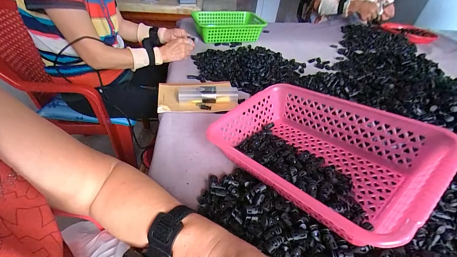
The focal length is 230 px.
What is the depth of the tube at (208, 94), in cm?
60.2
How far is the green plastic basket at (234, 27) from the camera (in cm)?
102.9
